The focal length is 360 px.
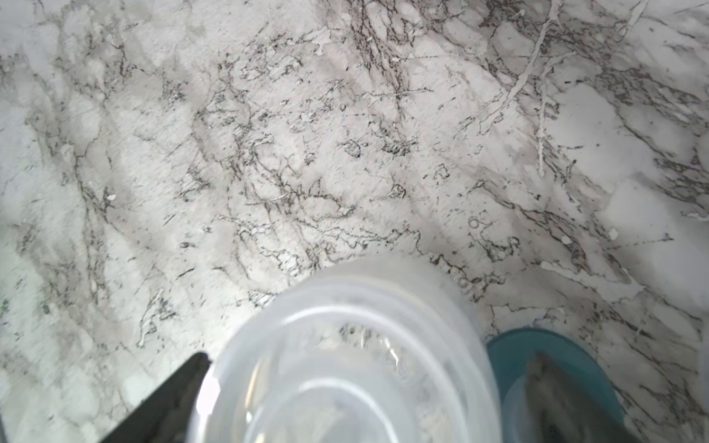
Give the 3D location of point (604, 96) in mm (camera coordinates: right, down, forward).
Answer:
(148, -70, 197)

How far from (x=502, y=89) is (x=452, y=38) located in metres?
0.047

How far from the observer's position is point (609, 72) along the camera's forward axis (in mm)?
199

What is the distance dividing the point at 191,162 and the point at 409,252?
0.155 metres

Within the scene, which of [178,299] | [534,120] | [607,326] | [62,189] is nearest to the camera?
[607,326]

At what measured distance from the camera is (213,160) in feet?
0.777

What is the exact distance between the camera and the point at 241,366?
0.262 feet

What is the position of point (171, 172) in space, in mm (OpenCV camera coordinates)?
(-122, -32, 241)

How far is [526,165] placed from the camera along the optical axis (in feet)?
0.651

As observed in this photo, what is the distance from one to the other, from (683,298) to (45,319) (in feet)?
1.184

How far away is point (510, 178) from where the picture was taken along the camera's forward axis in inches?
7.83

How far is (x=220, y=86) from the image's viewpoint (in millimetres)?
247

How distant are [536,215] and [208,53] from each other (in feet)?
0.805

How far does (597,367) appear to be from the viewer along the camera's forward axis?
6.43 inches

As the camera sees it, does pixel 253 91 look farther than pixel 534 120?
Yes

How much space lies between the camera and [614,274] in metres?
0.181

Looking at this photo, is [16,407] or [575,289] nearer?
[575,289]
